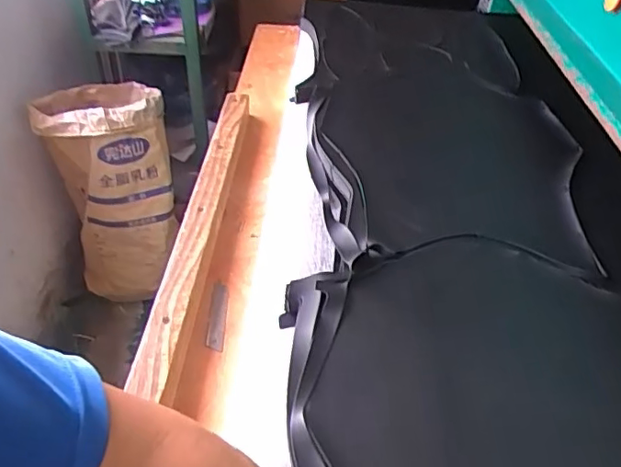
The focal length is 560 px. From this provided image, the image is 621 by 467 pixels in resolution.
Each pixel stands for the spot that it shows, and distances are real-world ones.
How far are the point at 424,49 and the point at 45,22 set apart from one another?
1.088m

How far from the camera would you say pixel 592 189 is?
838 millimetres

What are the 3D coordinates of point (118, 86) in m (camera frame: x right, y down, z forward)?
(-0.587, -0.449, 1.706)

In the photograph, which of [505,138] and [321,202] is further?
[505,138]

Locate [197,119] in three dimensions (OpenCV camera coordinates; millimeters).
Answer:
(-379, -382, 1872)

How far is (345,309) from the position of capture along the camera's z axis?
567mm

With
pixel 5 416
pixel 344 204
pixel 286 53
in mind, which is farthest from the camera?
pixel 286 53

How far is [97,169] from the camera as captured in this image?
159.6 cm

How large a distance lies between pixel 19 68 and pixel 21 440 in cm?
158.9

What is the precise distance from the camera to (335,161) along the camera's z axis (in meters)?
0.779

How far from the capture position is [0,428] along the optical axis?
0.814ft

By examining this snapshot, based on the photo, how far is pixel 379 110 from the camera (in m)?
0.954

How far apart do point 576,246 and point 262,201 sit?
16.53 inches

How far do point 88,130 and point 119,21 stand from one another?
31.9 cm

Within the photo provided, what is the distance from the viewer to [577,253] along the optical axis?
2.201ft

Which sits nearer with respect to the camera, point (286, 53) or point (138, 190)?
point (286, 53)

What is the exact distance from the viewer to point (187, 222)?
71.3 cm

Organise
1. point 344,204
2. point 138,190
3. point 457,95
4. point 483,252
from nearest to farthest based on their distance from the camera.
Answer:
point 483,252 → point 344,204 → point 457,95 → point 138,190

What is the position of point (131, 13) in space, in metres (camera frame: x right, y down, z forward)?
(-0.523, -0.645, 1.630)

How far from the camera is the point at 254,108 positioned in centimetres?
103.0

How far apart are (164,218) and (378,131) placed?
1.049 metres

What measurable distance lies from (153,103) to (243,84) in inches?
24.49

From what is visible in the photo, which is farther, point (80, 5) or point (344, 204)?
point (80, 5)
